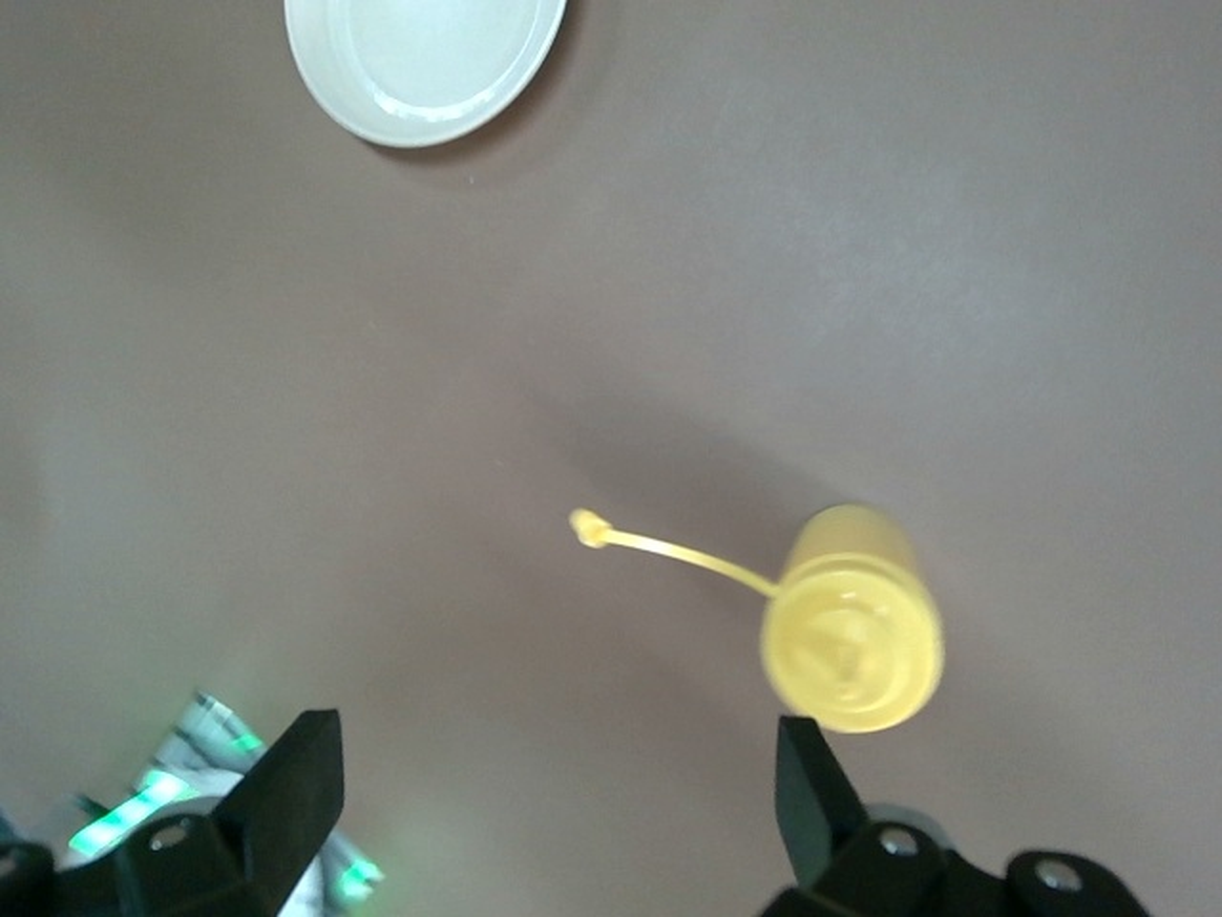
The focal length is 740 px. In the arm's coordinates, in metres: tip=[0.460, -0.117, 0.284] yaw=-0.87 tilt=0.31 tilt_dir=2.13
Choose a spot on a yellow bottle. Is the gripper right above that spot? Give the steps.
Yellow bottle: at (850, 639)
Going straight down, the gripper lands at: (740, 525)
Gap right in the picture: about 0.062 m
Gap up in the picture: about -0.010 m
Picture right, in the arm's axes = (cos(yaw), sin(yaw)) = (cos(-0.87), sin(-0.87)) = (0.645, -0.764)
Picture up, in the arm's axes = (-sin(yaw), cos(yaw)) = (0.764, 0.645)
Move = gap right * picture right + gap up * picture up = 0.062 * (0.645, -0.764) + (-0.010) * (0.764, 0.645) = (0.032, -0.054) m
New position = tip + move = (0.460, -0.117) + (0.032, -0.054) = (0.492, -0.171) m
Distance to move = sqrt(0.032^2 + (-0.054)^2) = 0.063 m
Lined up (within 0.02 m)? 0.063 >= 0.02, so no
